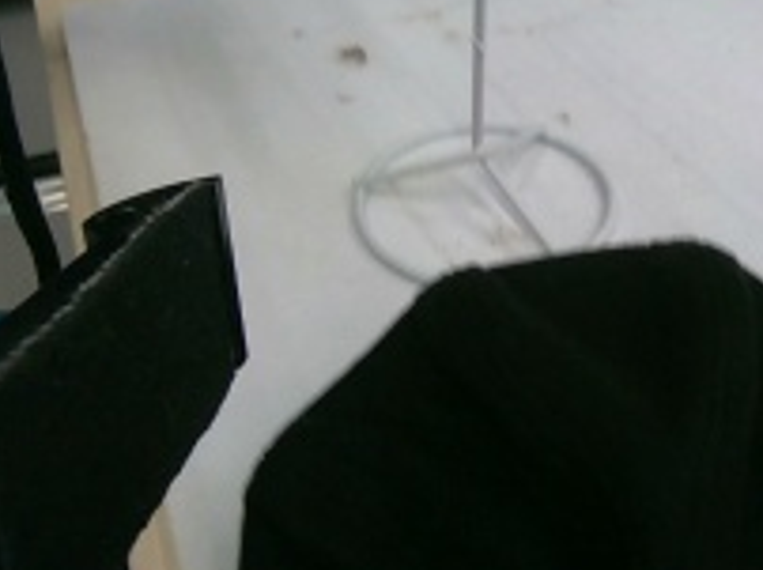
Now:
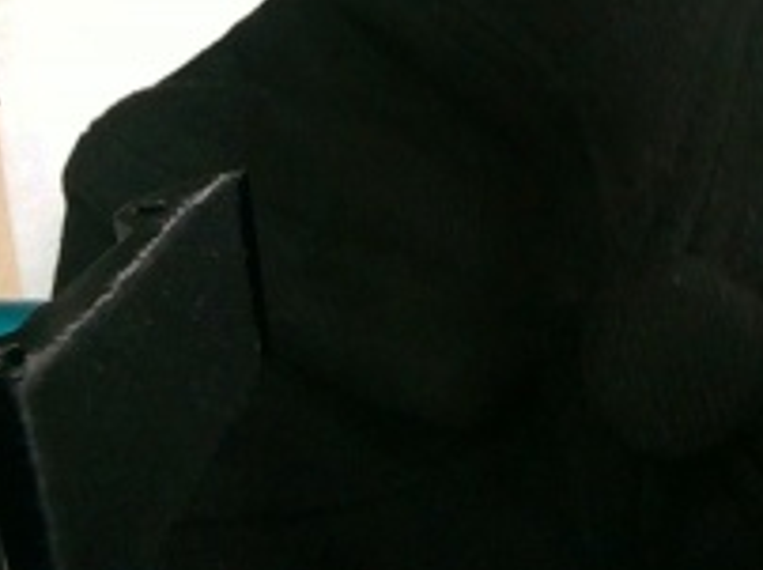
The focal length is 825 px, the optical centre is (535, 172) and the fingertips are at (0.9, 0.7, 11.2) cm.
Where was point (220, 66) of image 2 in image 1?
[352, 403]
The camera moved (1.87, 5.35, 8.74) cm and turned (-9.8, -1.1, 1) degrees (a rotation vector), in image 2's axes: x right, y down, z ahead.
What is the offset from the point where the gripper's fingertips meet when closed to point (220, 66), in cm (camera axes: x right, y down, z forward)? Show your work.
Same point in image 1: (352, 403)
Lens distortion: small
Without the rotation = (352, 403) rotated by (9.8, 1.1, -1) degrees = (377, 259)
Parallax in y = 259 - 66 = 193 px
Pixels from centre = 259 - 172 = 87 px
Depth = (focal length · move down - pixels from centre · move ahead) / parallax = (825 · 5.35 - 87 · 8.74) / 193 = (4413.75 - 760.38) / 193 = 3653.37 / 193 = 18.9 cm
Right of the camera = (x - centre x) · depth / focal length = (220 - 535) · 18.9 / 825 = -7.2 cm
Down from the camera = (y - centre y) · depth / focal length = (66 - 172) · 18.9 / 825 = -2.4 cm
From the fingertips = (right, down, depth) - fingertips = (-7.2, -2.4, 18.9) - (0.9, 0.7, 11.2) = (-8.1, -3.1, 7.7) cm
Would closing now pinch that exact spot? no
